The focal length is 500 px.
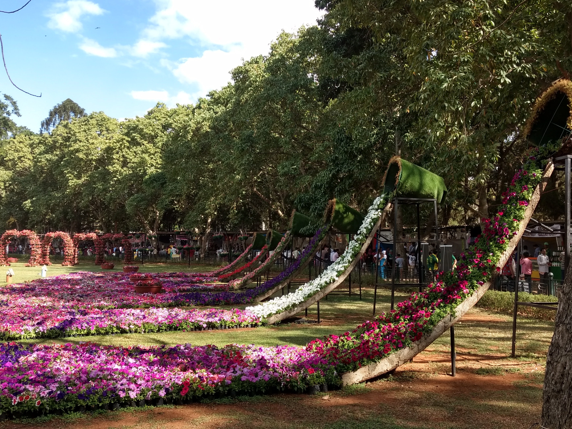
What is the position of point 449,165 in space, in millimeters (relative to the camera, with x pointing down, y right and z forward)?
(-1387, 4587, 13794)

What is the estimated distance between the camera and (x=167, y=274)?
87.8ft

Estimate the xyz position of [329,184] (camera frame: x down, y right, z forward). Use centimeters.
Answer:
(-137, 195, 2244)

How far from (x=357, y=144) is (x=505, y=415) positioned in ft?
54.7

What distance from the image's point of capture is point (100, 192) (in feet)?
143

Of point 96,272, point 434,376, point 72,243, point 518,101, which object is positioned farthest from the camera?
point 72,243

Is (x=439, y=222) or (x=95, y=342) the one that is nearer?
(x=95, y=342)

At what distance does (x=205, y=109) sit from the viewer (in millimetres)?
37001

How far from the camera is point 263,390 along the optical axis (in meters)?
6.55

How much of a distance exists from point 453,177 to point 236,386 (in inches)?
387

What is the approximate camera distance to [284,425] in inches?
207

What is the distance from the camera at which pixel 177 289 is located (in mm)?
19184

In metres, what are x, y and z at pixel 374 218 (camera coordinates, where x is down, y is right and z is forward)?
(0.09, 2.14, 11.90)

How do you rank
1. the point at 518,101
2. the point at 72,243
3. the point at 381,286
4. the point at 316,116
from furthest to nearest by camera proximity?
the point at 72,243 > the point at 316,116 > the point at 381,286 > the point at 518,101

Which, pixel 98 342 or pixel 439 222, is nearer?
pixel 98 342

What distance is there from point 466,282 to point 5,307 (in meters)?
11.8

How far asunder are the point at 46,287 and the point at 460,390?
53.9 feet

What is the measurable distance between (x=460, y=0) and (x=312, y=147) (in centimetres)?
1523

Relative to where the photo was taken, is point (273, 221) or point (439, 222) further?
point (273, 221)

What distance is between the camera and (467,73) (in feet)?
39.8

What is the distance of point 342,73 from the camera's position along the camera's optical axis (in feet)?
66.3

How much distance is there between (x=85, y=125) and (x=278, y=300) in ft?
129

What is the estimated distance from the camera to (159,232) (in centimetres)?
4904
